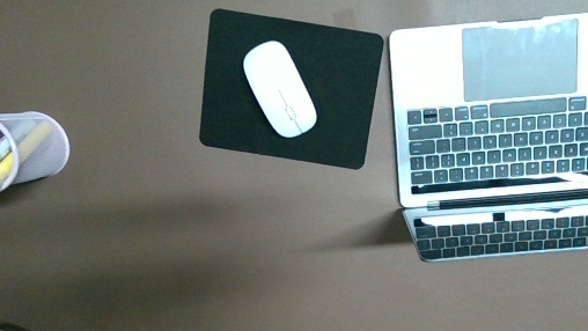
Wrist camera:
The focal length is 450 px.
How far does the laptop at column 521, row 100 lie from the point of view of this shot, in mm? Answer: Roughly 535mm.
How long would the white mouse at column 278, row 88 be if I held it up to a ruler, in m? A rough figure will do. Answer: It measures roughly 0.11m.
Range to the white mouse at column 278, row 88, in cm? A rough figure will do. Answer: Depth: 52cm.
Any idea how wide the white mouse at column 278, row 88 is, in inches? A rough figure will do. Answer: Around 2in, I'd say.
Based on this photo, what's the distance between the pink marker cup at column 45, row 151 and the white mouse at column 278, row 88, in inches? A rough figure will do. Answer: About 11in apart.
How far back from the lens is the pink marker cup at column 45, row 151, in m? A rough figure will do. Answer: Roughly 0.52m from the viewpoint.
